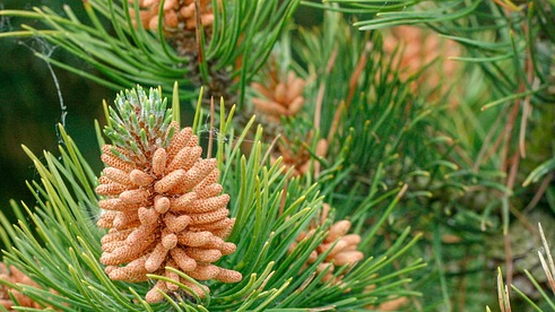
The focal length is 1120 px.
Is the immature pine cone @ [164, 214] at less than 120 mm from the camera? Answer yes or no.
No.
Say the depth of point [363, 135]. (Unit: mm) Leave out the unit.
356
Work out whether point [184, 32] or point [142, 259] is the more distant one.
point [184, 32]
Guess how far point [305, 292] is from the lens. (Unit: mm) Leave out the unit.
307
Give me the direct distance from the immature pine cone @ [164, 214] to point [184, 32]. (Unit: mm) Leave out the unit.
82
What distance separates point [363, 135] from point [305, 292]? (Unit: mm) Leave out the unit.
72
